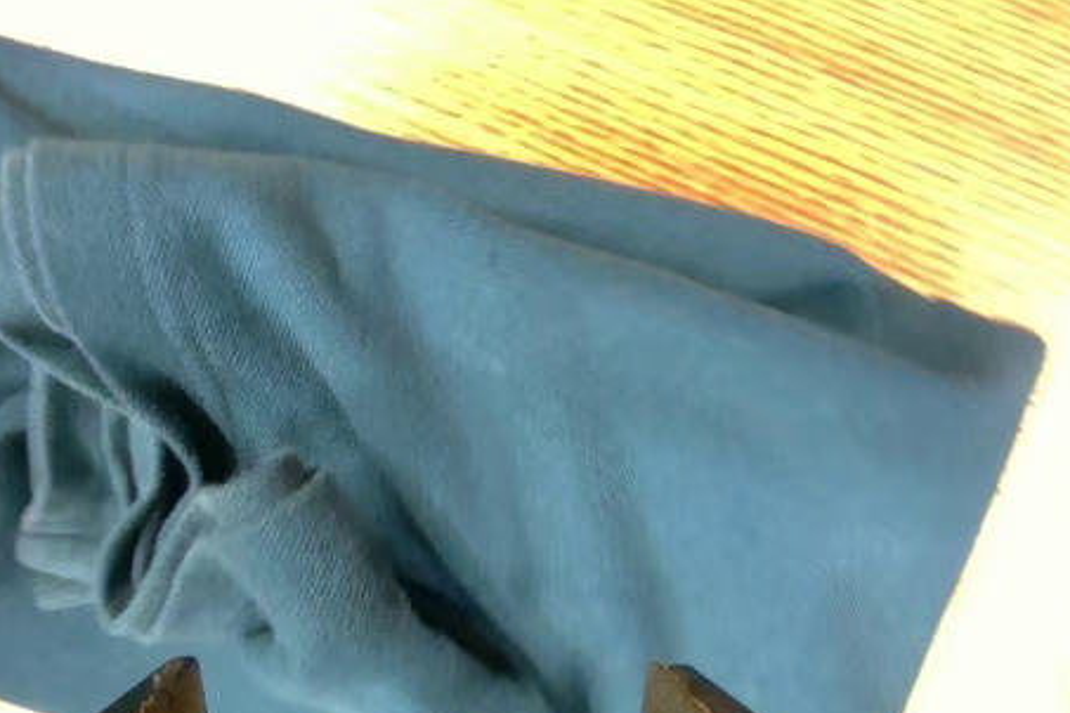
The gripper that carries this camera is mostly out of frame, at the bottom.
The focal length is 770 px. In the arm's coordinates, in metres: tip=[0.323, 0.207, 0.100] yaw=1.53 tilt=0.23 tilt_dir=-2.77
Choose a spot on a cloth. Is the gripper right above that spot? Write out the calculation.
Cloth: pixel (435, 430)
Where the gripper would land: (475, 498)
Gap right in the image: about -0.009 m
Gap up in the image: about 0.016 m
Image right, in the arm's axes = (cos(yaw), sin(yaw)) = (cos(1.53), sin(1.53)) = (0.041, 0.999)
Image up, in the arm's axes = (-sin(yaw), cos(yaw)) = (-0.999, 0.041)
Move = gap right * image right + gap up * image up = -0.009 * (0.041, 0.999) + 0.016 * (-0.999, 0.041) = (-0.016, -0.008) m
New position = tip + move = (0.323, 0.207) + (-0.016, -0.008) = (0.307, 0.199) m
Length of the move = sqrt((-0.016)^2 + (-0.008)^2) = 0.018 m
Lined up (within 0.02 m)? 0.018 < 0.02, so yes
